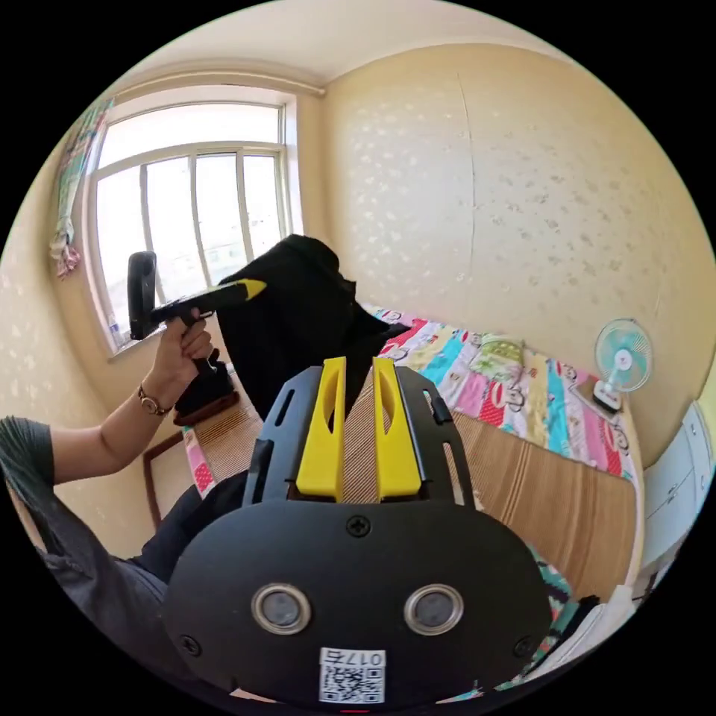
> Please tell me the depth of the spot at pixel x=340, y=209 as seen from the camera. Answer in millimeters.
1634 millimeters.
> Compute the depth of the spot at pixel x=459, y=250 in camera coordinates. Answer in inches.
45.4 inches.
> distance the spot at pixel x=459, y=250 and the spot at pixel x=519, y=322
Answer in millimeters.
601 millimeters.
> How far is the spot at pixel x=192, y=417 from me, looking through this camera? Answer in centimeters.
73.5 centimeters.
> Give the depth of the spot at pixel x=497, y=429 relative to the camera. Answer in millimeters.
668 millimeters.
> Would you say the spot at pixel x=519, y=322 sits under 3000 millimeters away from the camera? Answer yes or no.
Yes.
